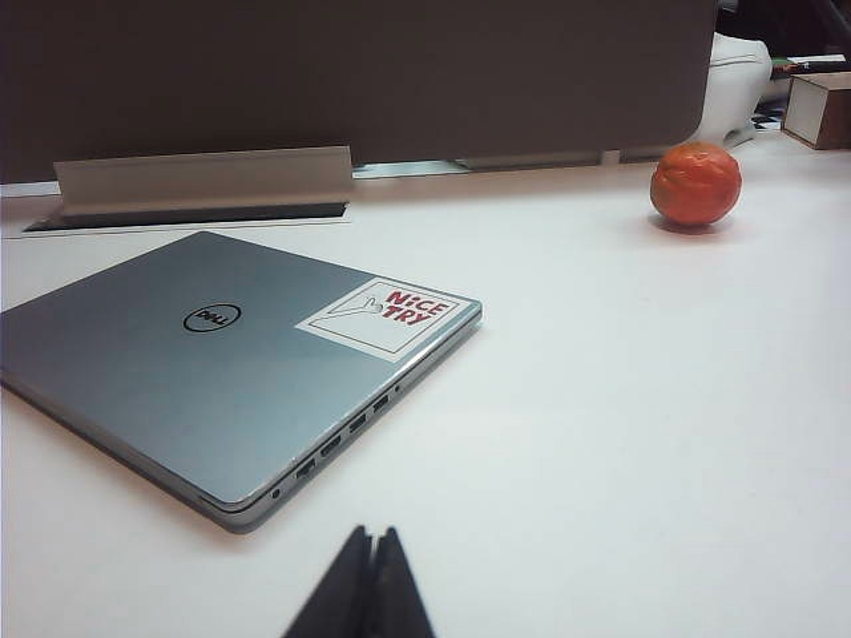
required lateral move for the laptop ... Left.
tool tip to the laptop along axis ... 25 centimetres.
